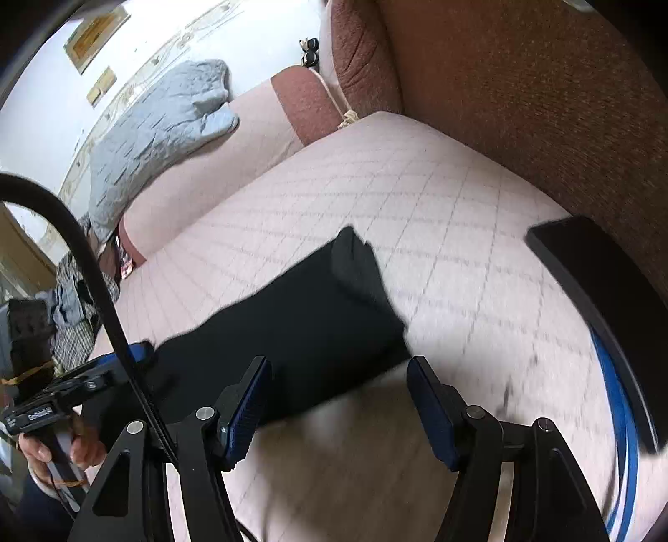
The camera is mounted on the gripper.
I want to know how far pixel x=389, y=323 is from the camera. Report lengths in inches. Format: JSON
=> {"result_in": 5.7}
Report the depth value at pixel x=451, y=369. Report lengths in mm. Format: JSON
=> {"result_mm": 116}
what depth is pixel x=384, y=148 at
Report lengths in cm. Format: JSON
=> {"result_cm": 31.4}
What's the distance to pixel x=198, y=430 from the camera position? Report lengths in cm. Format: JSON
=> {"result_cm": 6.2}
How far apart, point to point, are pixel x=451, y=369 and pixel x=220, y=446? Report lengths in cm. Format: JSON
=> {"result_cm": 10.8}
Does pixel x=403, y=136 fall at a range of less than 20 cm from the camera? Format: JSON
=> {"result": false}
